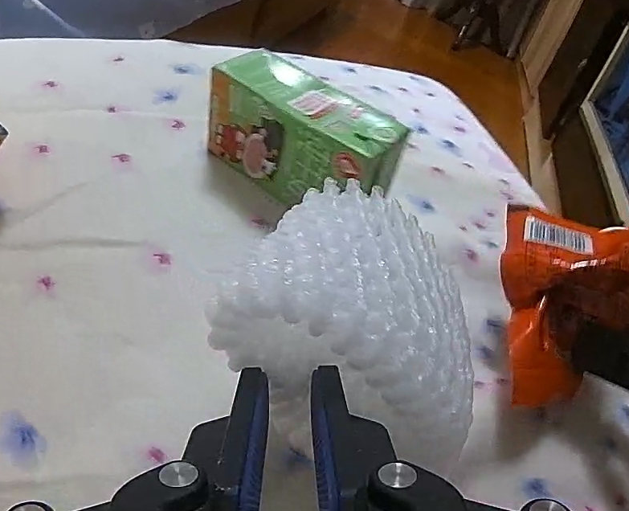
Prompt: Of the spot at [348, 491] and the green carton located at [300, 139], which has the smaller depth?
Response: the spot at [348, 491]

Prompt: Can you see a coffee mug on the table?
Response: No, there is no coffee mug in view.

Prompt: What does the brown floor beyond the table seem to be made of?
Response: Wood or wood-look flooring

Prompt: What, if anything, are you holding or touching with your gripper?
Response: My open fingers are right at a white, bumpy foam net, but I can't tell whether they are touching it.

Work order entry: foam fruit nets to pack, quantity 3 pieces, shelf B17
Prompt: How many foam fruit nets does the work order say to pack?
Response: The work order says to pack 3 pieces.

